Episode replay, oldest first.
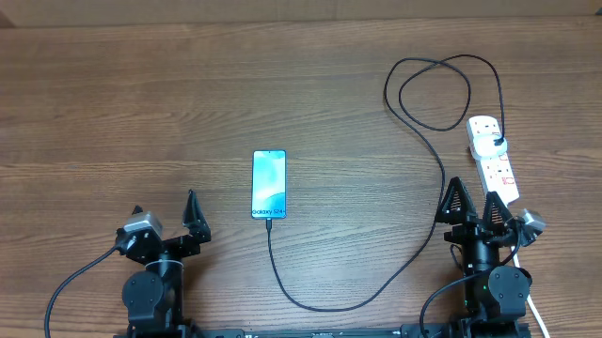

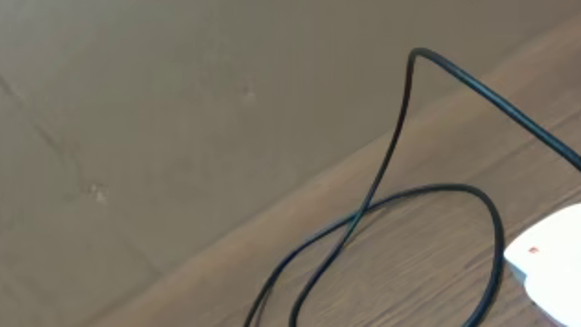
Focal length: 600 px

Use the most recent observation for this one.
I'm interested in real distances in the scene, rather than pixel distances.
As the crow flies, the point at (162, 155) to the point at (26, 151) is 139 mm.
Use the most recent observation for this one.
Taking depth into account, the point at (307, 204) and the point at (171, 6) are 231 mm apart.
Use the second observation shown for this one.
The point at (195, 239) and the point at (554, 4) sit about 436 mm from each other.
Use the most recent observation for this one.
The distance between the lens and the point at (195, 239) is 641 mm.
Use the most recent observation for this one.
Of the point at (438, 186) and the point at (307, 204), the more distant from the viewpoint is the point at (307, 204).
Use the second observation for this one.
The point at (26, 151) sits 594 mm from the camera.
